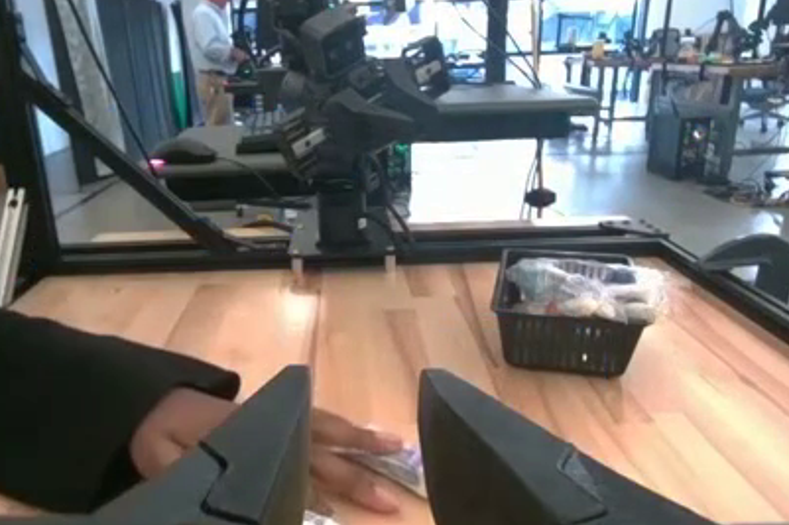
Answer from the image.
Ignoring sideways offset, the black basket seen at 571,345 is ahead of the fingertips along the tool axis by 33.1 cm.
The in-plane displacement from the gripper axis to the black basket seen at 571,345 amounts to 17.8 cm to the right and 15.5 cm down.
